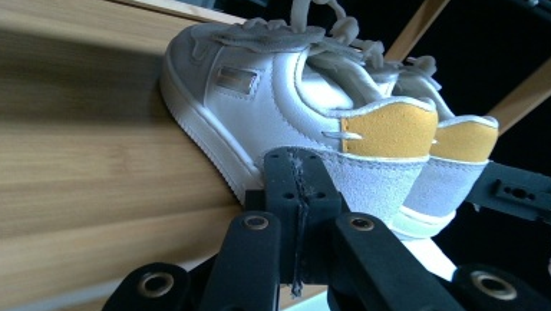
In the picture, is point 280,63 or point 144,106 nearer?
point 280,63

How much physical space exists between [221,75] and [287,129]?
0.145 feet

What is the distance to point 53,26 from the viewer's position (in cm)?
17.2

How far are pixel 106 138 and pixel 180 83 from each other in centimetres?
4.6

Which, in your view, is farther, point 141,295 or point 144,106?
point 144,106

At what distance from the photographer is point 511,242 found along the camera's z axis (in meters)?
0.85

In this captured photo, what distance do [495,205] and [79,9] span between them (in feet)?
0.89

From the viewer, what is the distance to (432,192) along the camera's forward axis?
16.6cm

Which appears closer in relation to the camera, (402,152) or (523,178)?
(402,152)

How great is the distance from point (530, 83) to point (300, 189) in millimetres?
294

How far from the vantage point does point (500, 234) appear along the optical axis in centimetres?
86.4

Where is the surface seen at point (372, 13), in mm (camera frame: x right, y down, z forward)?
(389, -573, 1273)

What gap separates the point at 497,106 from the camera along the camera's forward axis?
29.7 cm

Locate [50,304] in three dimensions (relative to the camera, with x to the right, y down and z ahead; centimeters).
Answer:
(-6.3, 4.2, 8.4)

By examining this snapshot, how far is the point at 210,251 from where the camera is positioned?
11.8cm

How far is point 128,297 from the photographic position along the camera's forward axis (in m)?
0.05

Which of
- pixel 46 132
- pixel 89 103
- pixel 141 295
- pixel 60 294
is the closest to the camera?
pixel 141 295

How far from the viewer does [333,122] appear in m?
0.12

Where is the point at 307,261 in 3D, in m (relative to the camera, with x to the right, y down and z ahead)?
(0.008, 0.028, 0.082)

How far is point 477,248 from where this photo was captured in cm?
90.5

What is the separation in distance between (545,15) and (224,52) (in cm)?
110.3

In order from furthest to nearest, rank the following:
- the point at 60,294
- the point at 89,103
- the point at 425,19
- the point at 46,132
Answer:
the point at 425,19 > the point at 89,103 > the point at 46,132 > the point at 60,294

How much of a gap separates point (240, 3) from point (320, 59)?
71.53 inches
